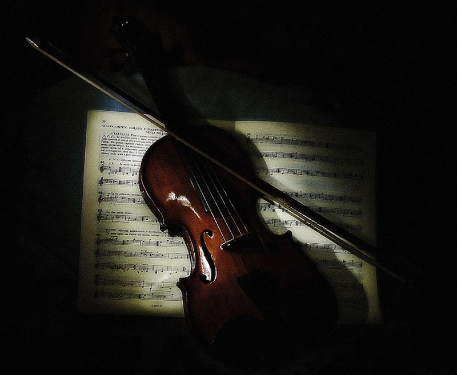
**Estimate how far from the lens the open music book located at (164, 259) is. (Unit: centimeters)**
64.0 centimeters.

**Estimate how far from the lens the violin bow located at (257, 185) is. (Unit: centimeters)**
54.6 centimeters.

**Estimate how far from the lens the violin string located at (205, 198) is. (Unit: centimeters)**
56.5 centimeters.

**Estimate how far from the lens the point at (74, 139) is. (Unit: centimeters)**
66.9 centimeters.

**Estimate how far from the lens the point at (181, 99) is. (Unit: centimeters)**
68.4 centimeters.

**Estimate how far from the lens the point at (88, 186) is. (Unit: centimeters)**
65.2 centimeters.

